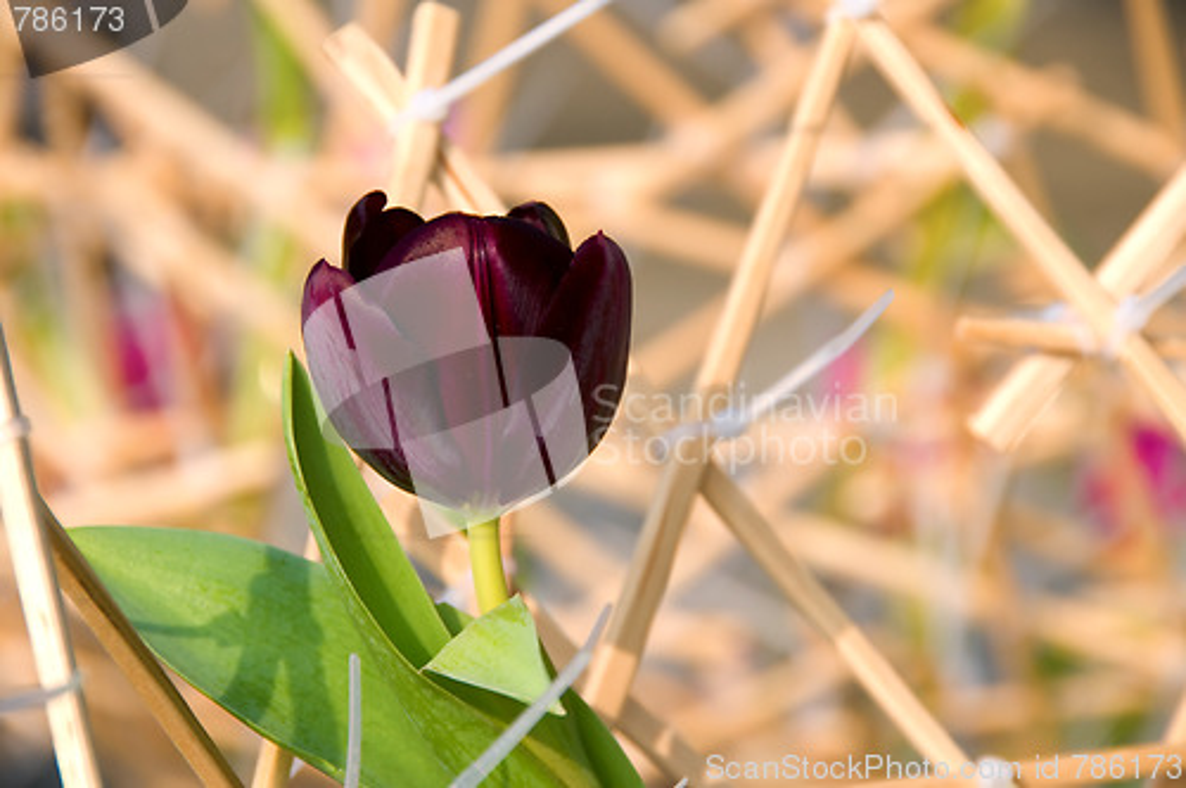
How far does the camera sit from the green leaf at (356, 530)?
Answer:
370 mm
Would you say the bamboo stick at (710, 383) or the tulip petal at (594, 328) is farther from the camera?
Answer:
the bamboo stick
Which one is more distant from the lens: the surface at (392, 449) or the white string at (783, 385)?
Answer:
the white string at (783, 385)
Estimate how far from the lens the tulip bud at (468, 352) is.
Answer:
341 mm
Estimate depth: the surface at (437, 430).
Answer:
345 mm
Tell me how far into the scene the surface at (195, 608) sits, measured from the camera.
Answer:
372 mm
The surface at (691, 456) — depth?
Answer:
440 mm
